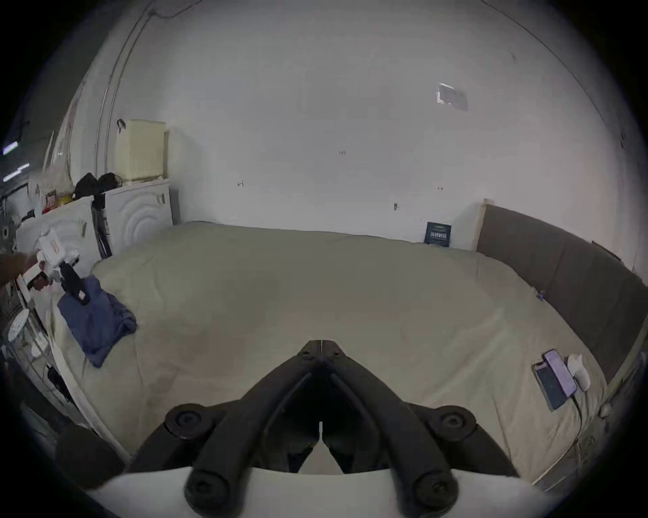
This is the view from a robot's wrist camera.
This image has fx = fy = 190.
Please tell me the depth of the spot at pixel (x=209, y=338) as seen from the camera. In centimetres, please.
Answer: 31.2 cm
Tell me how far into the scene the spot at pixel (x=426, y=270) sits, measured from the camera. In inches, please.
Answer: 26.0 in
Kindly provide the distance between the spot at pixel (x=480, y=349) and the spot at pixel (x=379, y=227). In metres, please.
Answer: 0.892 m
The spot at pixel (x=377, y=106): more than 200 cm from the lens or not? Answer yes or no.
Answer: No
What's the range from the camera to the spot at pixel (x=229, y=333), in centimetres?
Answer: 33.2 cm
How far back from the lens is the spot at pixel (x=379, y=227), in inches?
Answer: 43.4 in
